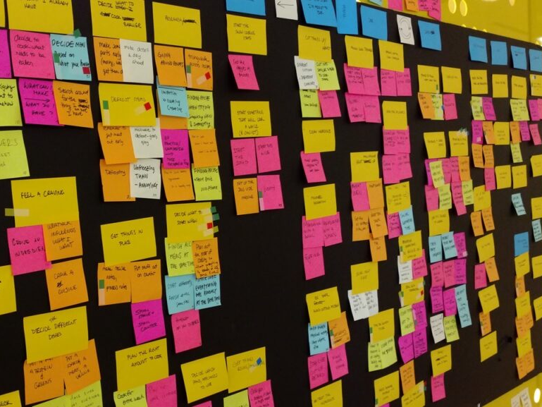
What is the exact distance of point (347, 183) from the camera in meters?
1.35

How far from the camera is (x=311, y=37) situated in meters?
1.27

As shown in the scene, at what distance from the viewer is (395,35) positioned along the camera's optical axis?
1450mm

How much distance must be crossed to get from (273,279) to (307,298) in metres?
0.11

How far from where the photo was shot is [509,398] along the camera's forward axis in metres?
1.93

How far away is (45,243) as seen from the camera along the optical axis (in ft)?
2.95

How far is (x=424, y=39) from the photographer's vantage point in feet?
4.99

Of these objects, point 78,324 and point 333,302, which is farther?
point 333,302

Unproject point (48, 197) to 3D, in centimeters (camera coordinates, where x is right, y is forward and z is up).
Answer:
(-38, 90, 1)

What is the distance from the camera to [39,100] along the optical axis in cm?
88

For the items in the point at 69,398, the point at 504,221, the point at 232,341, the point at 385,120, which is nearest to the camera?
the point at 69,398

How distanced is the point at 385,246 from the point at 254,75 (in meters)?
0.59

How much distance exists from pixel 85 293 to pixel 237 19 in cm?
64

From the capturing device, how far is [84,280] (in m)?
0.95

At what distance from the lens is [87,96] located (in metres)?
0.94

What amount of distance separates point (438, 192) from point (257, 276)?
0.68 m

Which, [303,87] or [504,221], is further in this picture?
[504,221]

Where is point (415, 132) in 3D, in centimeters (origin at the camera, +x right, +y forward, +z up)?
(40, 151, 20)

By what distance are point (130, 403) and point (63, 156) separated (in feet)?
1.56

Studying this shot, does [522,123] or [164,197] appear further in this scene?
[522,123]

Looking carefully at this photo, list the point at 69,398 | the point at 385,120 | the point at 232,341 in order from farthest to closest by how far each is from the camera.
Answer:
the point at 385,120 → the point at 232,341 → the point at 69,398

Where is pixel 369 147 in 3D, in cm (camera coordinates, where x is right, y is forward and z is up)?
(26, 140, 15)

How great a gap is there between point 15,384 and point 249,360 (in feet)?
1.59
